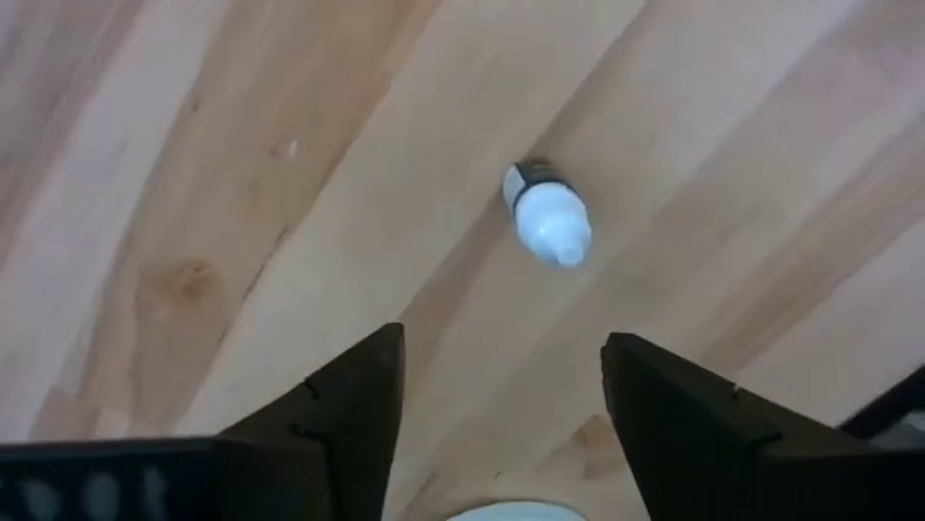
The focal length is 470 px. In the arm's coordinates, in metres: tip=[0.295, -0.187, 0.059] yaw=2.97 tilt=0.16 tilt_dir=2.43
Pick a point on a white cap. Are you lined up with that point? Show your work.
White cap: at (548, 223)
Going straight down, the gripper lands at: (476, 258)
Gap right in the picture ≈ 0.011 m
Gap up in the picture ≈ 0.026 m
Picture right, in the arm's axes = (cos(yaw), sin(yaw)) = (cos(2.97), sin(2.97)) = (-0.985, 0.171)
Picture up, in the arm's axes = (-sin(yaw), cos(yaw)) = (-0.171, -0.985)
Move = gap right × picture right + gap up × picture up = 0.011 × (-0.985, 0.171) + 0.026 × (-0.171, -0.985) = (-0.015, -0.024) m
Target = tip + move = (0.295, -0.187) + (-0.015, -0.024) = (0.280, -0.211) m
Distance to move = √((-0.015)² + (-0.024)²) = 0.028 m
Lined up (within 0.02 m)? 0.028 ≥ 0.02, so no
